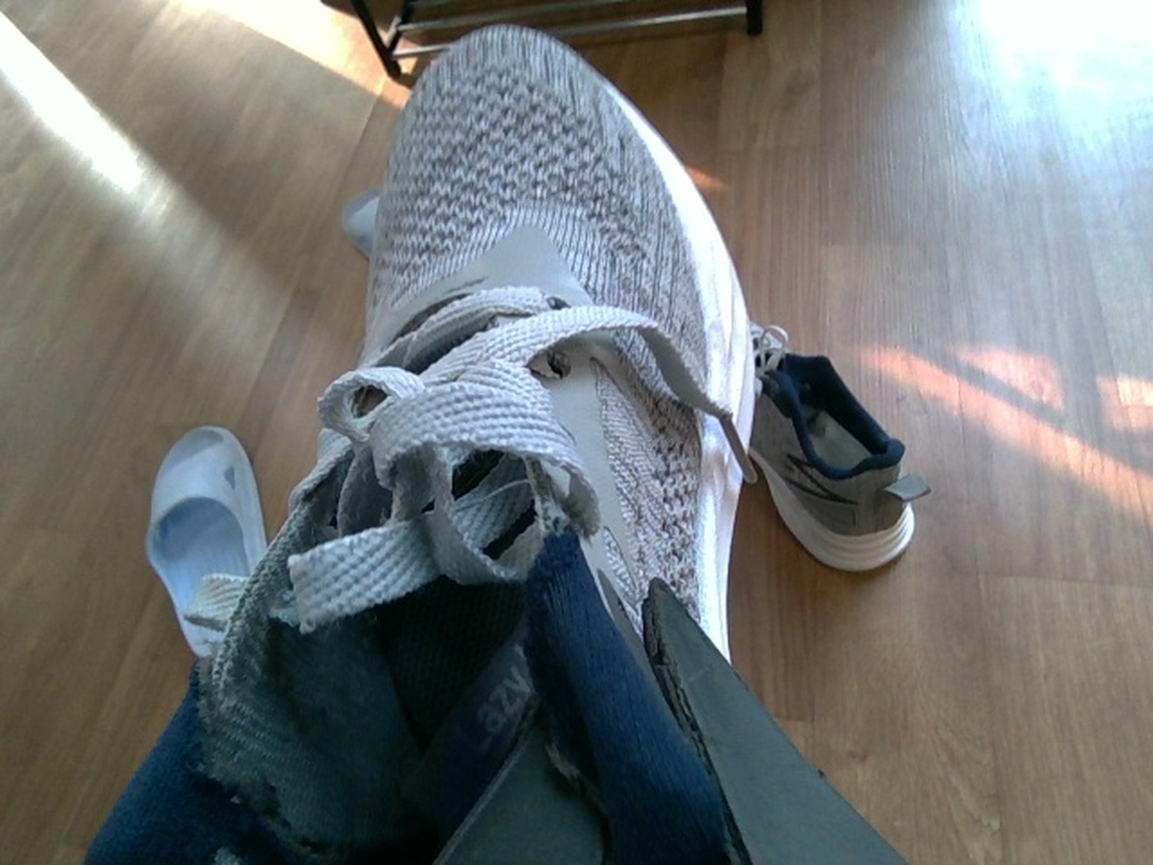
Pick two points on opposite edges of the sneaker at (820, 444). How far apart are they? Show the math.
Physical size ≈ 9.0 cm
Edges: (770, 489), (862, 408)
Size in pixels = sqrt((862 - 770)^2 + (489 - 408)^2) = 123 px
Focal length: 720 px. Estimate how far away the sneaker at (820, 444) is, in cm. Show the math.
Distance from the camera = focal length * physical size / size in pixels = 720 * 9.0 / 123 = 52.7 cm
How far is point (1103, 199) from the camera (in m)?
0.64
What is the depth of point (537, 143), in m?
0.17
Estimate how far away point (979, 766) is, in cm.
46.8
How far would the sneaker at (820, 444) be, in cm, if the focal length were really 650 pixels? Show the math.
Distance from the camera = focal length * physical size / size in pixels = 650 * 9.0 / 123 = 47.6 cm
